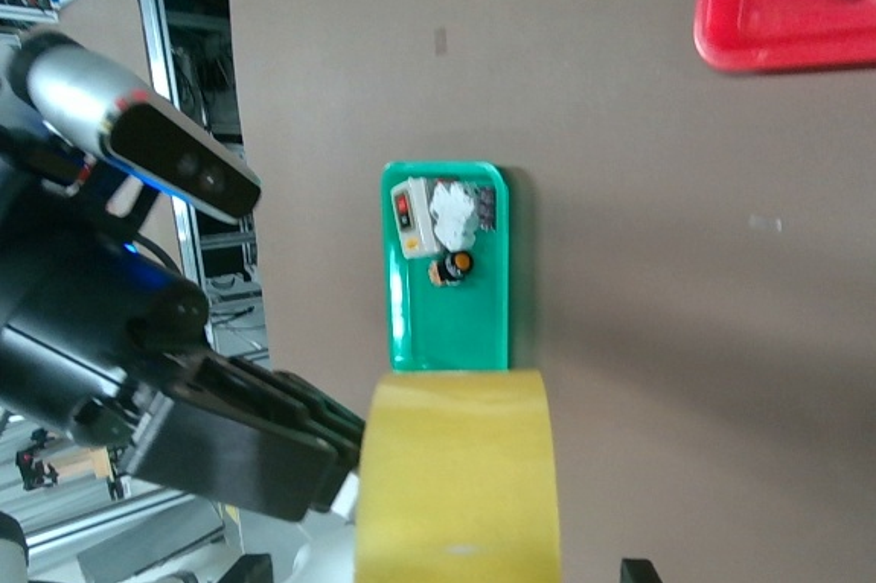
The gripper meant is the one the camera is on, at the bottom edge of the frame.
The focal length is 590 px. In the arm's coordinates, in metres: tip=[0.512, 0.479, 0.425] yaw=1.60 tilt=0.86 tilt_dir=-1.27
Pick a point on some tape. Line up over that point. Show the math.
Tape: at (457, 539)
Going straight down, the gripper lands at: (452, 571)
Offset right in the picture ≈ 0.014 m
Offset up in the picture ≈ 0.022 m
Picture right, in the arm's axes = (cos(yaw), sin(yaw)) = (cos(1.60), sin(1.60)) = (-0.029, 1.000)
Picture up, in the arm's axes = (-sin(yaw), cos(yaw)) = (-1.000, -0.029)
Move = offset right × picture right + offset up × picture up = 0.014 × (-0.029, 1.000) + 0.022 × (-1.000, -0.029) = (-0.022, 0.013) m
Goal = tip + move = (0.512, 0.479) + (-0.022, 0.013) = (0.490, 0.492) m
Length of the move = √((-0.022)² + 0.013²) = 0.026 m
Lined up to begin with (within 0.02 m)? 0.026 ≥ 0.02, so no
